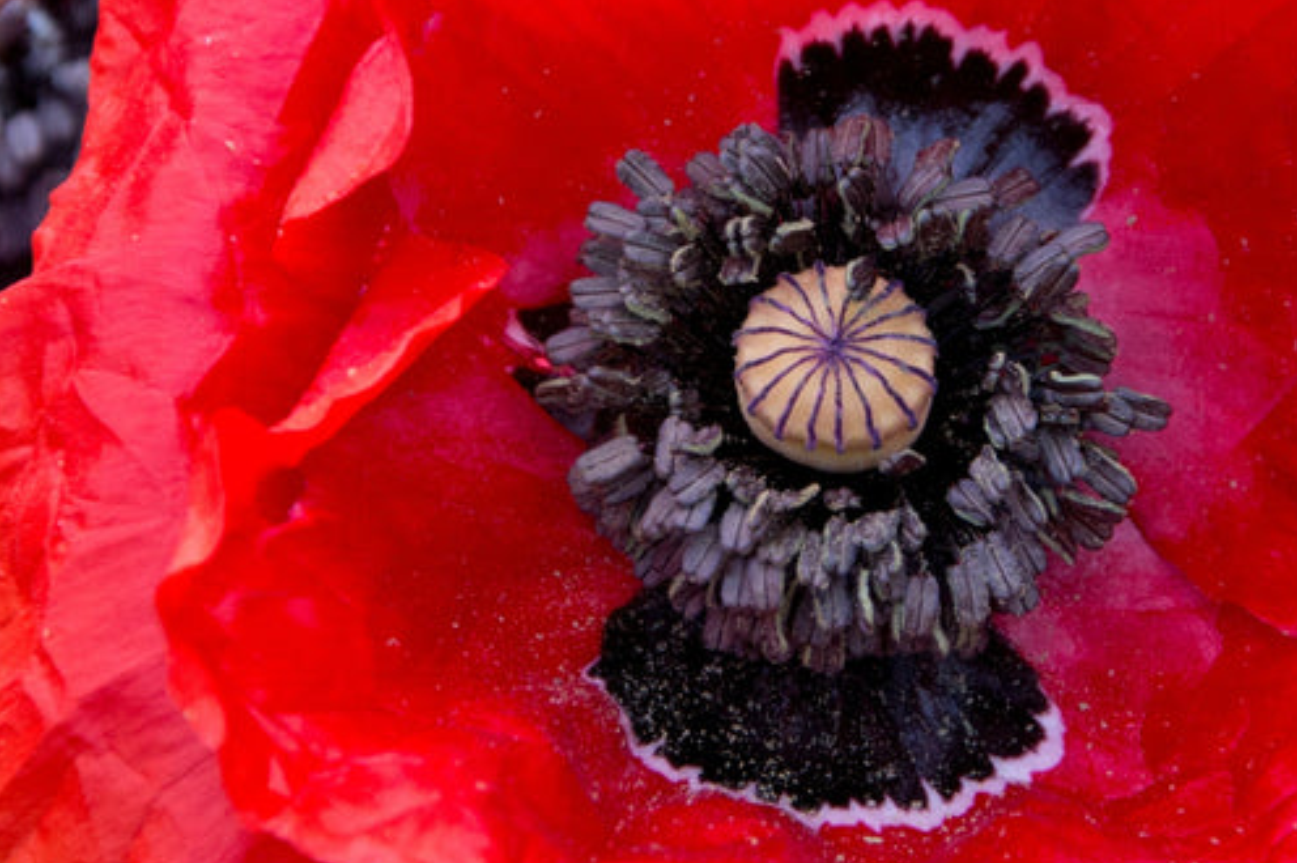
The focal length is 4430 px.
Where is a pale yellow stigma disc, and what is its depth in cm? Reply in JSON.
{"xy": [832, 370], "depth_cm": 17.9}
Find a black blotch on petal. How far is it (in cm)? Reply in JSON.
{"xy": [819, 717], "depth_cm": 18.4}
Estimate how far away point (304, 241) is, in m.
0.164
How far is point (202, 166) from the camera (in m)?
0.162
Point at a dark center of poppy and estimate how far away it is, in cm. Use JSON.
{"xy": [848, 427], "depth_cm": 18.0}
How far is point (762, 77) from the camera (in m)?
0.187
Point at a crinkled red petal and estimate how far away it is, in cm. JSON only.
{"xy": [1170, 689], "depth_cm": 18.3}
